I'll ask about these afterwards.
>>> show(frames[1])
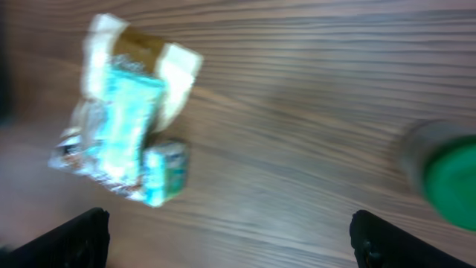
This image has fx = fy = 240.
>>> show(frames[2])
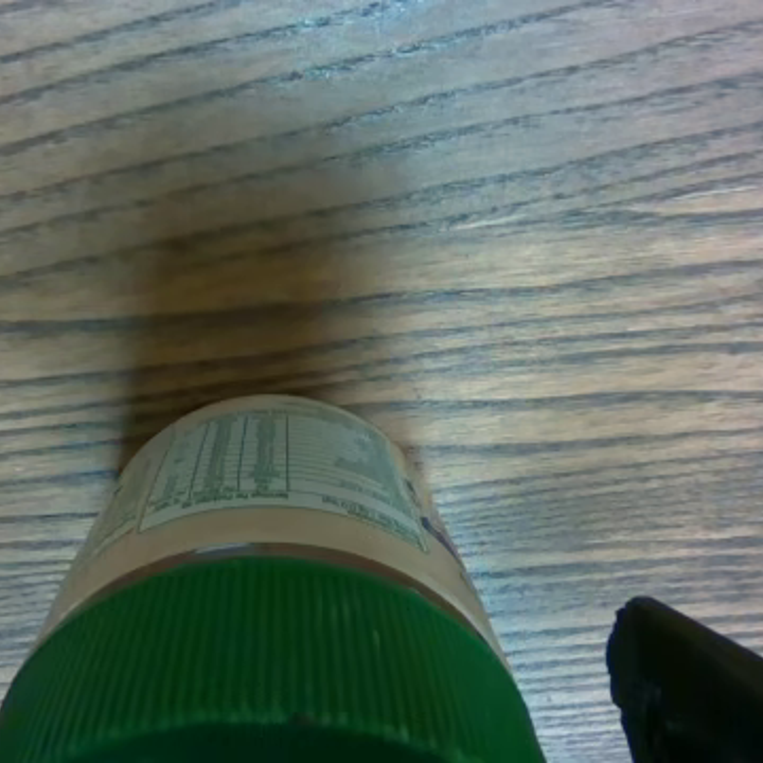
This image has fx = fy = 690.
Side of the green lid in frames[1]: right.
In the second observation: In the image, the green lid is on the left.
